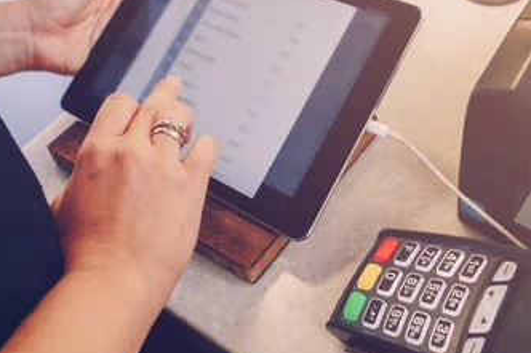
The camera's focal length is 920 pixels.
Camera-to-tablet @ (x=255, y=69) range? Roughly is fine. I'd say 762 mm.
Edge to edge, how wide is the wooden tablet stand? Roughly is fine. 207 mm wide.
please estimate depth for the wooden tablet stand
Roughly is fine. Maybe 772 mm.
